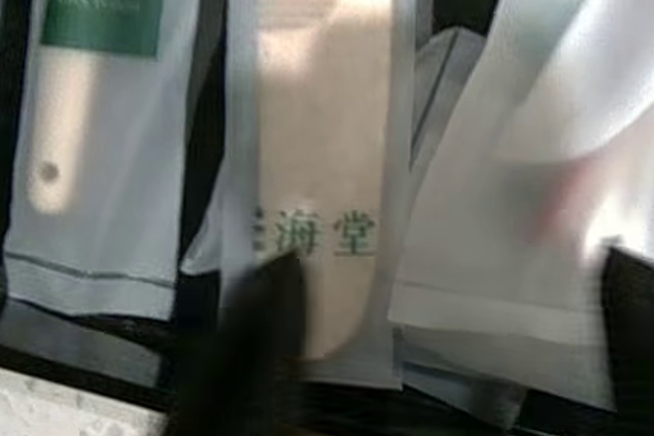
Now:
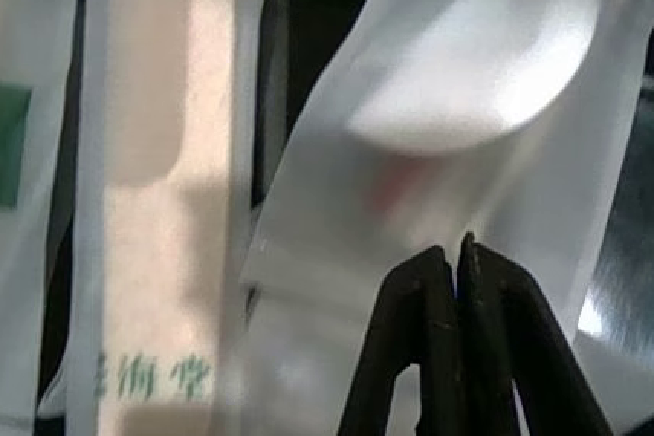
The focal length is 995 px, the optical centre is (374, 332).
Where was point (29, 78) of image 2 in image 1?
out of view
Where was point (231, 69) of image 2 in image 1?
out of view
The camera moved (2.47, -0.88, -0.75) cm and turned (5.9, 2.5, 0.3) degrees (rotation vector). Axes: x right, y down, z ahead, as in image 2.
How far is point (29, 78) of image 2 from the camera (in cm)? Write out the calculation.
Same point in image 1: out of view, so can't triangulate
Depth ~ 22.4 cm
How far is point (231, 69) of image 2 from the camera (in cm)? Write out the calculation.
Same point in image 1: out of view, so can't triangulate
Depth ~ 21.0 cm
